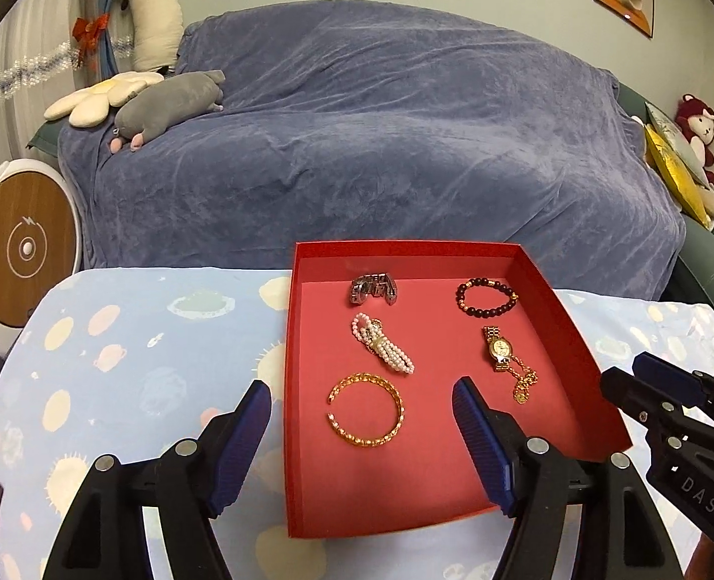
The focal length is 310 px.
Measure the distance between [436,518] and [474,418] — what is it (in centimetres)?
12.9

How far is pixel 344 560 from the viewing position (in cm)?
13.7

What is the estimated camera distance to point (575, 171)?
0.715 m

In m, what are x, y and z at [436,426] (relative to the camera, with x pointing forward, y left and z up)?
(0.209, -0.059, -0.101)

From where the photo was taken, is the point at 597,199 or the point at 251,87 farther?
the point at 251,87

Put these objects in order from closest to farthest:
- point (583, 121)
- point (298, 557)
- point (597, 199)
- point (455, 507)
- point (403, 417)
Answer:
1. point (298, 557)
2. point (455, 507)
3. point (403, 417)
4. point (597, 199)
5. point (583, 121)

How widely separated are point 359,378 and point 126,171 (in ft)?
3.004

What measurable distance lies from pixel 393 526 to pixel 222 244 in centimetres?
79.8

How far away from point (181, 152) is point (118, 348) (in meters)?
0.661

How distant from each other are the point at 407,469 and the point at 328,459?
5.5 centimetres

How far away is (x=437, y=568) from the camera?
5.16 inches

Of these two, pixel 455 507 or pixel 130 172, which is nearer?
pixel 455 507

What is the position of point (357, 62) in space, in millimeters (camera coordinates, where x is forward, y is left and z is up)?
(858, 1, 788)

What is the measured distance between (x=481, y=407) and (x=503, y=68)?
50.57 inches

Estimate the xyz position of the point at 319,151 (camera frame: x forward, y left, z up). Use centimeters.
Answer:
(68.1, 9.1, 33.0)

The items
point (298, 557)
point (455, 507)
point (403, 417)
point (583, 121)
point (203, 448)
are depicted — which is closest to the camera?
point (203, 448)

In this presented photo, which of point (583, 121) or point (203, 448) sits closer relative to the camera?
point (203, 448)

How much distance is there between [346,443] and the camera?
0.647ft

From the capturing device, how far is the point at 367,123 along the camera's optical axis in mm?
772

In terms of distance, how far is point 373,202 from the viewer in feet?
2.354

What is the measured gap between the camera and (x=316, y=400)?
0.725ft

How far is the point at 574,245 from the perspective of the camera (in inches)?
28.23

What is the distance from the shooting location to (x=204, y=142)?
2.259 ft
